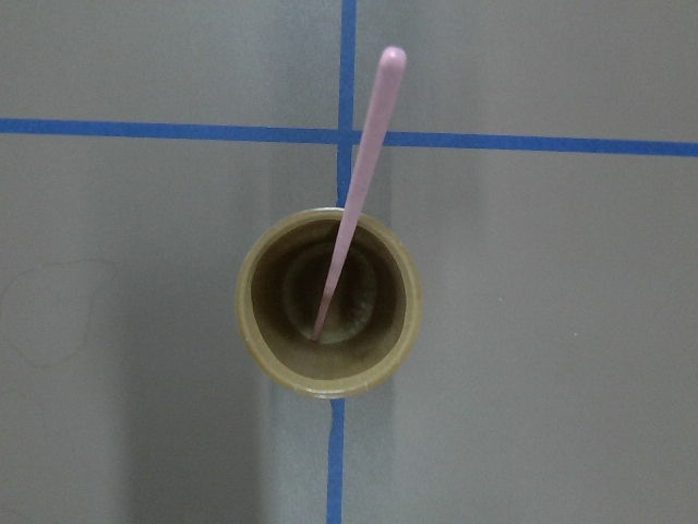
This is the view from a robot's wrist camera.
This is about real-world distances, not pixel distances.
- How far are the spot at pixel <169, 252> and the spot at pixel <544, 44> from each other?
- about 299 millimeters
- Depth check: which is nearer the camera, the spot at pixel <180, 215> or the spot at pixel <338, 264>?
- the spot at pixel <338, 264>
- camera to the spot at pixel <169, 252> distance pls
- about 343 millimeters
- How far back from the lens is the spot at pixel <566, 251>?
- about 353 millimeters
